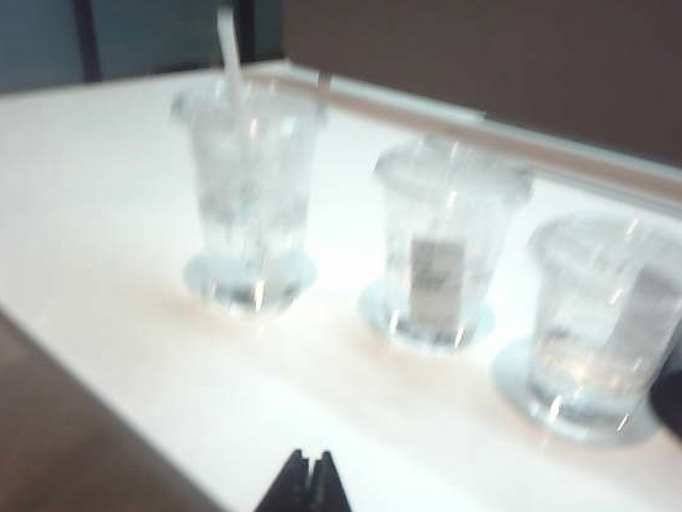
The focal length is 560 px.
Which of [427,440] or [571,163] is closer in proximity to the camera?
[427,440]

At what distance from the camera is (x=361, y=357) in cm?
36.4

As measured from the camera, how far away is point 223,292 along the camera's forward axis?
1.304 ft

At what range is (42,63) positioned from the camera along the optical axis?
274.6cm

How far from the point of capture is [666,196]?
0.66 metres

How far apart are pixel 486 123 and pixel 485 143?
10.5 cm

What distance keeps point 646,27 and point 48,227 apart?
0.70 meters

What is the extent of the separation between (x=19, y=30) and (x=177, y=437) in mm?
2923

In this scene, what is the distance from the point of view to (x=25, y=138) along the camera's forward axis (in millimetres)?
679

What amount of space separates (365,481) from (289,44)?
96.1 cm

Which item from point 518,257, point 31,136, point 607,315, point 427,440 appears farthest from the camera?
point 31,136

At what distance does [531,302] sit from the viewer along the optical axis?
17.07 inches

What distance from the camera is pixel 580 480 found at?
28.7 cm

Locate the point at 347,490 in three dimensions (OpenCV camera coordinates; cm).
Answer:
(0.3, 11.4, 27.4)

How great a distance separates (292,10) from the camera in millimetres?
1043

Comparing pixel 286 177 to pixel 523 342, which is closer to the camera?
pixel 286 177

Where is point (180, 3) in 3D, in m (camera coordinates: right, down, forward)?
(-0.888, -1.403, 3.164)

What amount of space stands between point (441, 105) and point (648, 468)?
71.5 centimetres

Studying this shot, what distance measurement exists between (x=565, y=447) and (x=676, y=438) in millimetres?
69

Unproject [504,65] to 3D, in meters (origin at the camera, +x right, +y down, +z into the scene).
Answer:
(0.238, -0.278, 0.812)

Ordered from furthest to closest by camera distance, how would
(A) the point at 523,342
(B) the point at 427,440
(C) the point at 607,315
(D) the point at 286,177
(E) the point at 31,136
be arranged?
1. (E) the point at 31,136
2. (A) the point at 523,342
3. (D) the point at 286,177
4. (B) the point at 427,440
5. (C) the point at 607,315

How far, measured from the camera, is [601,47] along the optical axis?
71.4 centimetres

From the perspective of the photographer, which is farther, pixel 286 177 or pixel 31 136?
pixel 31 136
